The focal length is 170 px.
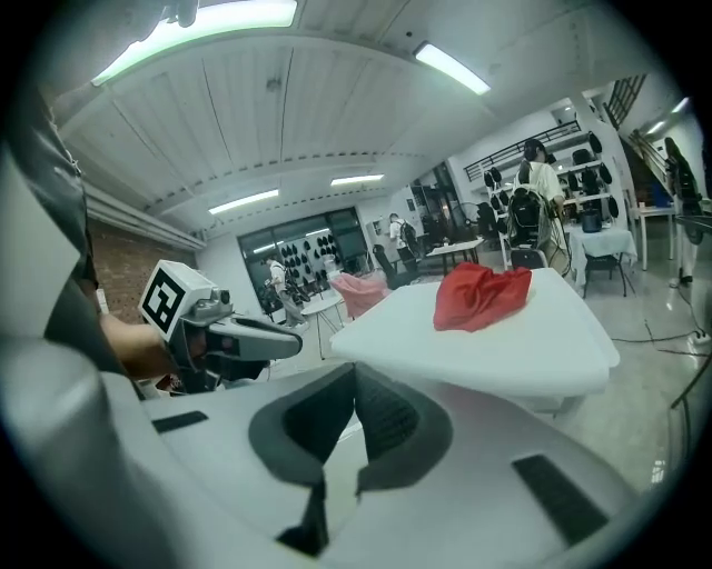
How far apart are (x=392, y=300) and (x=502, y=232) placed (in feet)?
9.61

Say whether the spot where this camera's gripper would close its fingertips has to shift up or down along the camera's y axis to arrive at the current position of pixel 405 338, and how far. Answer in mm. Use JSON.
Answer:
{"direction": "down", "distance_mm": 115}

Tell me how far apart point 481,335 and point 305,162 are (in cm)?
311.1

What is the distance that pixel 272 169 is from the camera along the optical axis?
7.106 ft

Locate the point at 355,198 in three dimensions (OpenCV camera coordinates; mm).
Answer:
(34, -2548, 4803)

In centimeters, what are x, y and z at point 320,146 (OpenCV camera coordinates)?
(-51.5, -210.0, 215.2)

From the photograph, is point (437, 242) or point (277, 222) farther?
point (437, 242)

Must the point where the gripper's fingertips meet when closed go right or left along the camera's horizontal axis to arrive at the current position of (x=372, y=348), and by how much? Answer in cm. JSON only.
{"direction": "right", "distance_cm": 6.0}

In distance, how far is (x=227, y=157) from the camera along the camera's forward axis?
1.57 meters

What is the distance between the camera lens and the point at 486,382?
9.40 inches

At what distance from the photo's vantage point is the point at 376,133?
7.146ft

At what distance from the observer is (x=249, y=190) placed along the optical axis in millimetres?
2611

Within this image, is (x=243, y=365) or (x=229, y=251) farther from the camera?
(x=229, y=251)

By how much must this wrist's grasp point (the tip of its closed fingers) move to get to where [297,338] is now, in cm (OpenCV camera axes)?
(-6.0, 1.4, 8.1)

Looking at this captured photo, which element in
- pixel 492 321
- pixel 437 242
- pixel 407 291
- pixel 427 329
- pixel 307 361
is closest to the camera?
pixel 492 321

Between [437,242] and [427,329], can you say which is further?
[437,242]

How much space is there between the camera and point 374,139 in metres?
2.33

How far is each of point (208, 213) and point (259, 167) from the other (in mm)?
1628

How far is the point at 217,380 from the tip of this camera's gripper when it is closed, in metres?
0.17

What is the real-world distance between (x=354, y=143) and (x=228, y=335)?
3232mm

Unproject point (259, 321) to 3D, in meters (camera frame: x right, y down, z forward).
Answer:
(-0.126, 0.053, 0.203)

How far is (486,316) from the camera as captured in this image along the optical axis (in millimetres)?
375

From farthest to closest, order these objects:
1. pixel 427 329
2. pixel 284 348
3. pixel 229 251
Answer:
pixel 229 251, pixel 427 329, pixel 284 348

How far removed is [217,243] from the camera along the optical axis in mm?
3444

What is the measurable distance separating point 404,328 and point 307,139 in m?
2.69

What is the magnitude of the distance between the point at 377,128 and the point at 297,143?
4.071 feet

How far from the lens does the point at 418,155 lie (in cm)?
319.5
